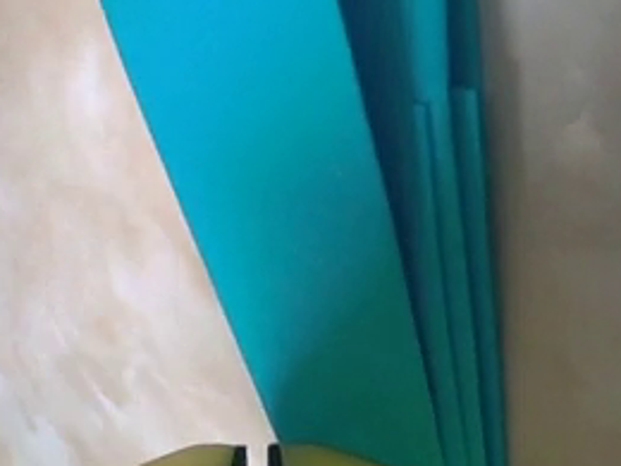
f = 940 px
Determine the distance from the spot at [53, 395] to the spot at [462, 168]. Measure in inches.

approx. 4 in

In this picture, how far from the camera is the spot at [462, 168]? Measure in inches.

approx. 3 in

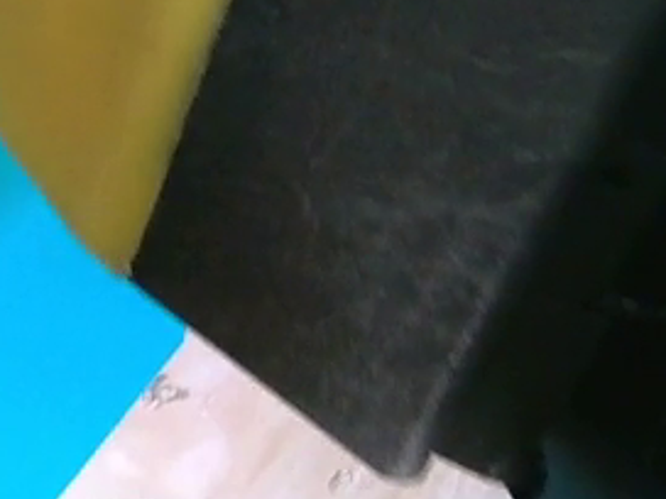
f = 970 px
Determine the distance from the spot at [654, 30] to the spot at [356, 214]. Measure in inches.

approx. 1 in

In this picture, how far from the camera is the spot at [82, 289]? Measure in inches.

approx. 5 in

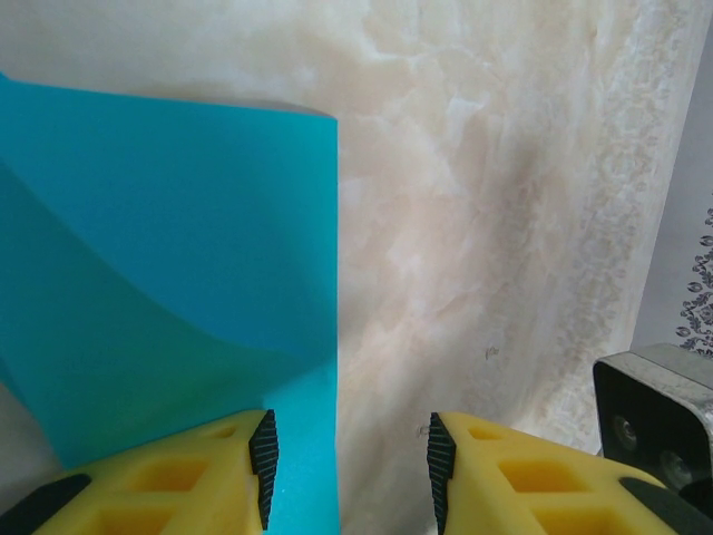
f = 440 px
Determine the distance from the spot at [432, 349] to the spot at [580, 490]. Measure in inches.

approx. 3 in

In this picture, how far from the camera is the spot at [432, 349]? Measure in inches.

approx. 6 in

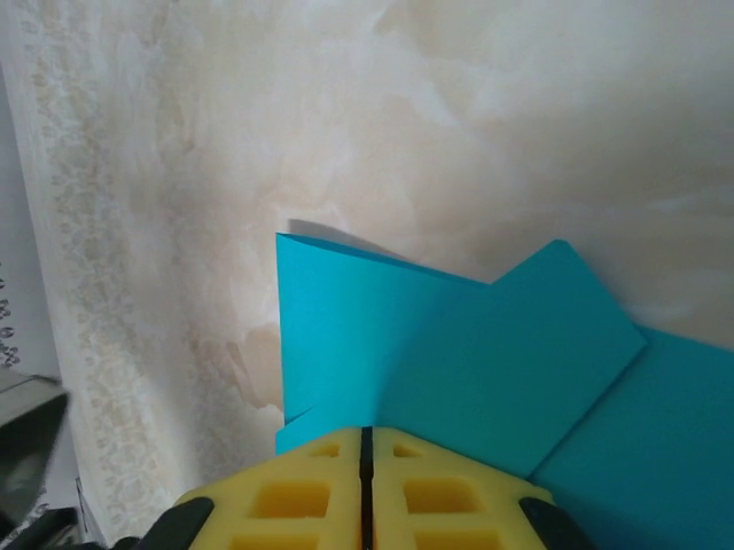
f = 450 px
Determine the distance from the spot at [197, 353] to the spot at [329, 36]. Measure in inches.

approx. 5 in

In this picture, how far from the camera is the spot at [483, 108]? Measure in inches.

approx. 3 in

